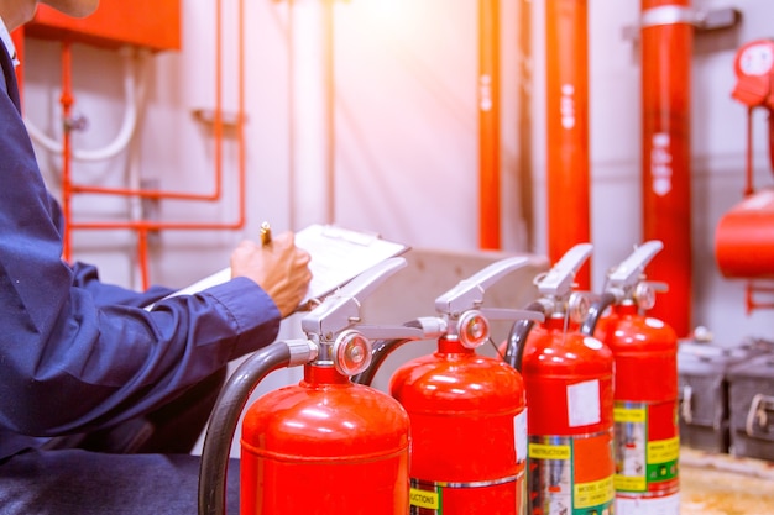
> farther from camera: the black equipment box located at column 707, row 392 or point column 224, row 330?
The black equipment box located at column 707, row 392 is deeper.
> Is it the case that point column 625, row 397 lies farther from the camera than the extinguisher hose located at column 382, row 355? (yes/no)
yes
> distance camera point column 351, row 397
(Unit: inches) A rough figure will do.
Its depth is about 49 in.
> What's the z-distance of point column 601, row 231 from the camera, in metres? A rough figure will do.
I'd estimate 2.92 m.
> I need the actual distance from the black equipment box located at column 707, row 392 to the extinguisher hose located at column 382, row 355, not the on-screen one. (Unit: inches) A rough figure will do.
Estimated: 38 in.
